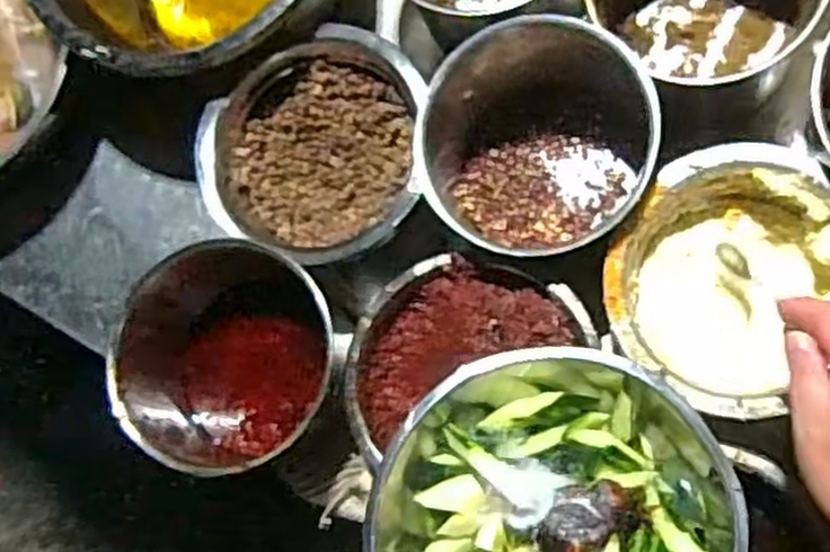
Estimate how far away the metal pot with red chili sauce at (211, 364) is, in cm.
60.2
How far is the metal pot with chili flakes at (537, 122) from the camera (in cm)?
60.0
